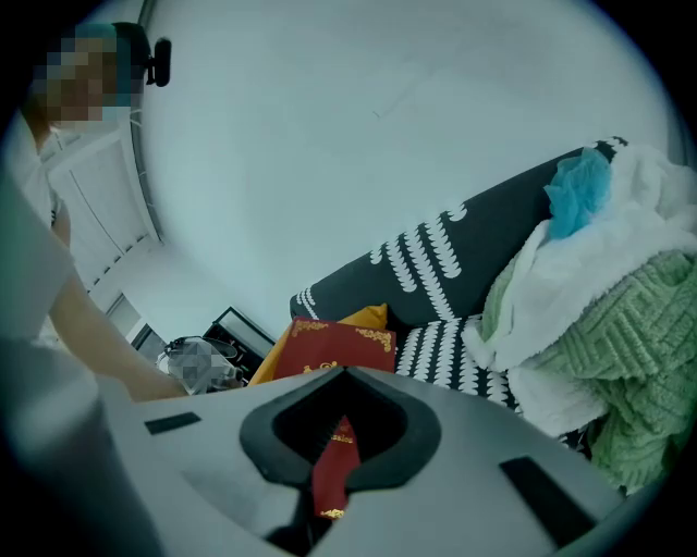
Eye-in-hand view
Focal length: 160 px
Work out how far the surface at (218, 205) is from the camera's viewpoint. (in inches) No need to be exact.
Approximately 29 inches.
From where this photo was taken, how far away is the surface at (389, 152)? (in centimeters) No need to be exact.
Approximately 34 centimeters.
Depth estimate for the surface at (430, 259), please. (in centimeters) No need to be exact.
Approximately 40 centimeters.
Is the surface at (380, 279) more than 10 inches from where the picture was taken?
Yes.
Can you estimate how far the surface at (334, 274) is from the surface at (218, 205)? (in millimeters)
Approximately 773 millimeters.
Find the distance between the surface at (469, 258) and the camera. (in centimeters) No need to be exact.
Approximately 34 centimeters.
